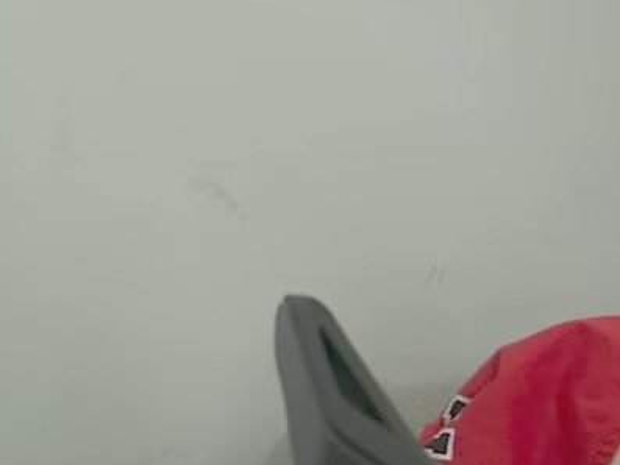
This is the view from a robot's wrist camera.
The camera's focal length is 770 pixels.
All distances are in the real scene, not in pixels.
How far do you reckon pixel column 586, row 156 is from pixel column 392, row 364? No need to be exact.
The 3D distance between pixel column 586, row 156 and pixel column 392, row 364 comes to 20 cm.
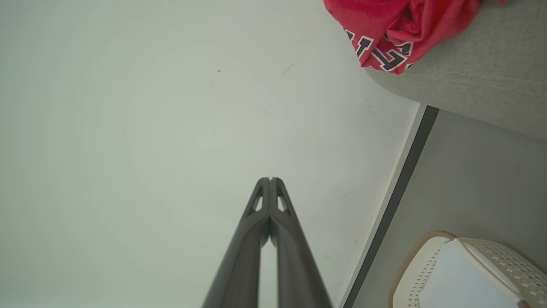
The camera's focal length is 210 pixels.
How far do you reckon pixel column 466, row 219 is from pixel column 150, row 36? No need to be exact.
The 3D distance between pixel column 466, row 219 and pixel column 150, row 36 comes to 85 cm.
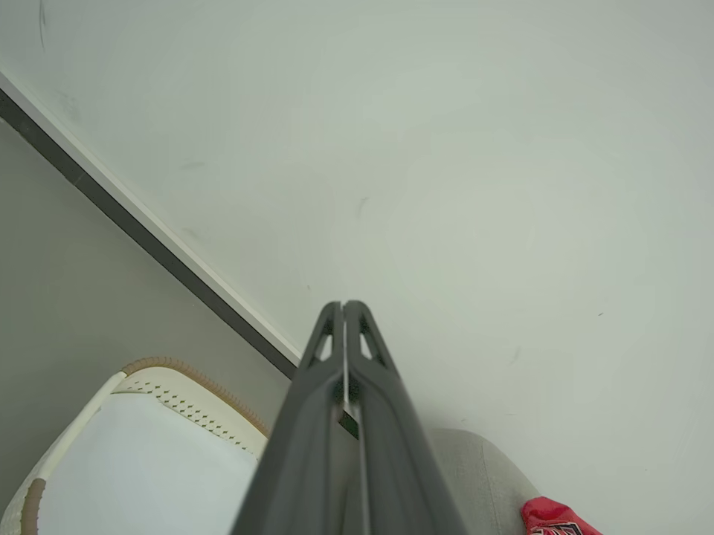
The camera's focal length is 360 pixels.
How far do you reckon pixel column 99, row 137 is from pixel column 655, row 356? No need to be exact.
The 3D distance between pixel column 99, row 137 and pixel column 655, row 356 comes to 105 cm.
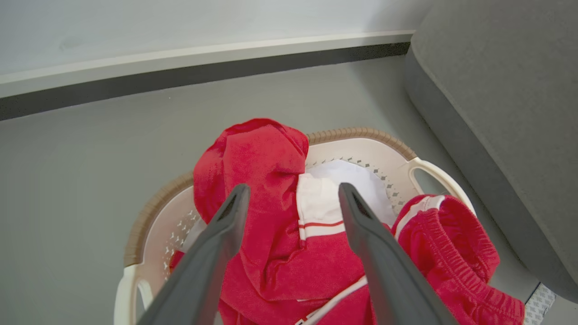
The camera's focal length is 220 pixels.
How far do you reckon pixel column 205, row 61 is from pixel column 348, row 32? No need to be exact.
The 3D distance between pixel column 205, row 61 and pixel column 348, row 32 comes to 31 cm.
